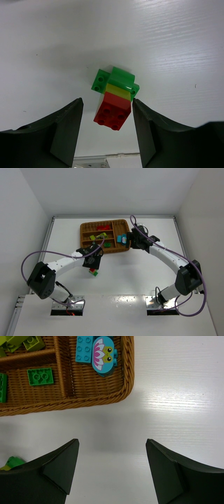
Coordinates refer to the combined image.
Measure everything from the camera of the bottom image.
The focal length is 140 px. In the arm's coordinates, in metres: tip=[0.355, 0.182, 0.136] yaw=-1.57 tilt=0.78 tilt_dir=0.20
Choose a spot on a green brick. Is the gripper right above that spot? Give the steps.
Green brick: pixel (41, 376)
Where the gripper would land: (126, 424)
Gap right in the image ≈ -0.178 m
Gap up in the image ≈ 0.103 m
Image right, in the arm's axes = (cos(yaw), sin(yaw)) = (cos(-1.57), sin(-1.57)) = (0.001, -1.000)
Image up, in the arm's axes = (-sin(yaw), cos(yaw)) = (1.000, 0.001)
Move = gap right × image right + gap up × image up = -0.178 × (0.001, -1.000) + 0.103 × (1.000, 0.001) = (0.103, 0.178) m
New position = tip + move = (0.355, 0.182) + (0.103, 0.178) = (0.458, 0.360) m
Length of the move = √(0.103² + 0.178²) = 0.206 m
Lined up (within 0.02 m)? 0.206 ≥ 0.02, so no
